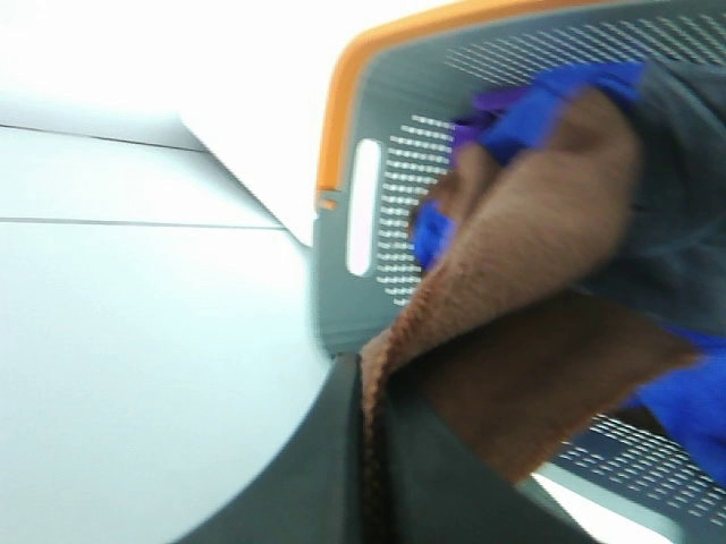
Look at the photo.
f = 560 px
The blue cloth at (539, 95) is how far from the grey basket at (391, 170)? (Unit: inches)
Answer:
Roughly 5.2 in in a straight line.
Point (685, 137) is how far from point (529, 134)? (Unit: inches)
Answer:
Roughly 4.6 in in a straight line.
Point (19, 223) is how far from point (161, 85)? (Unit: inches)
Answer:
Roughly 13.8 in in a straight line.
